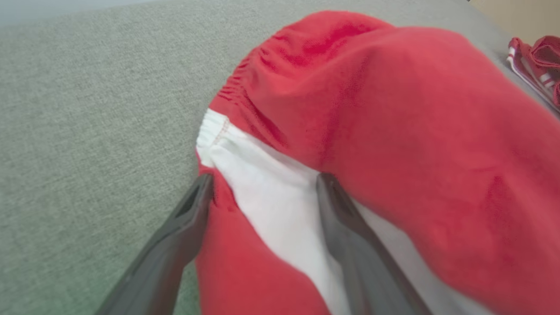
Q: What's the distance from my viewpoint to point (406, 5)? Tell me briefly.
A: I'd say 33.1 cm.
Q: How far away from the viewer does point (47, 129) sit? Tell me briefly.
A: I'd estimate 11.0 cm.
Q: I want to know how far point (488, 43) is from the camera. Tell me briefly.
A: 32.6 cm, roughly.
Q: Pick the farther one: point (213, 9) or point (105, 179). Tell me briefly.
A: Point (213, 9), by depth.
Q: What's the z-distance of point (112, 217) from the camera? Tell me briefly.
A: Close to 9.8 cm.
